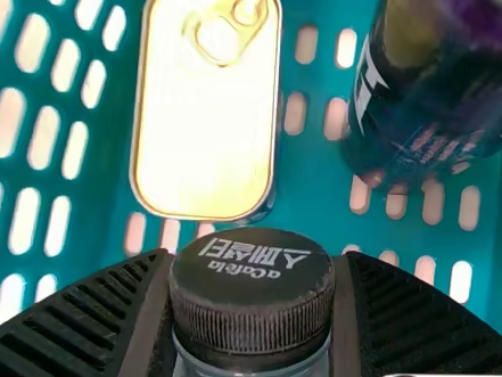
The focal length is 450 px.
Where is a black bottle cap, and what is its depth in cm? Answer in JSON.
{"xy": [251, 289], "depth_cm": 9.9}
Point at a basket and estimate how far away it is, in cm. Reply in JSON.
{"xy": [31, 37], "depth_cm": 16.3}
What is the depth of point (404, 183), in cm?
19.0
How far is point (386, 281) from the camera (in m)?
0.110
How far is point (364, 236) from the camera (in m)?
0.218
